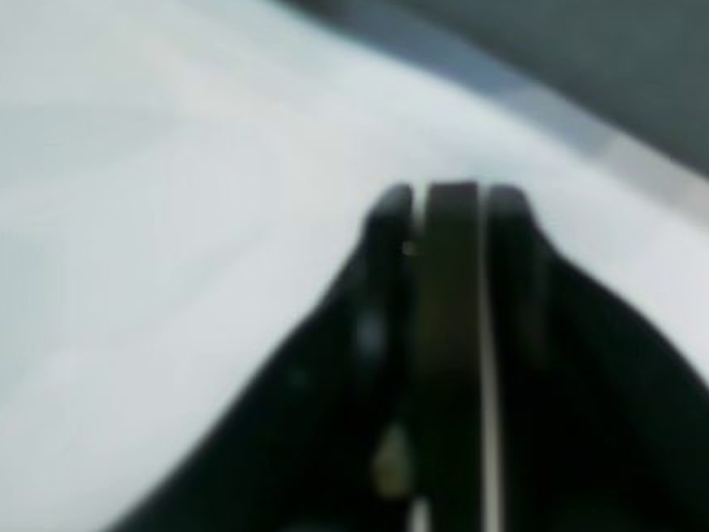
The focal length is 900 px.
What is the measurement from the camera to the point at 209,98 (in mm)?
142

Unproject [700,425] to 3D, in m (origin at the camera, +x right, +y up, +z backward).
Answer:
(0.028, -0.013, -0.070)

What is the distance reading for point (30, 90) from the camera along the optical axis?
0.447 feet

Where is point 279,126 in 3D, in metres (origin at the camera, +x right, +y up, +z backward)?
(-0.011, 0.022, -0.148)

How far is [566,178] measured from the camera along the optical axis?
0.549 ft

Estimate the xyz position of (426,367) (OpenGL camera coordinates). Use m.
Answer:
(0.008, -0.011, -0.092)

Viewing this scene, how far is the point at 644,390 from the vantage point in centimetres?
7.5

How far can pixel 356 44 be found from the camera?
142 millimetres

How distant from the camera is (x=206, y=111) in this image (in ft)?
0.473

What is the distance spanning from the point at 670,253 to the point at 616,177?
0.090 ft

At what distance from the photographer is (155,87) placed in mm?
140

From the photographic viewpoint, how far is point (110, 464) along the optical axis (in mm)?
184

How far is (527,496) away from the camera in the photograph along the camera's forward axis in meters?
0.094
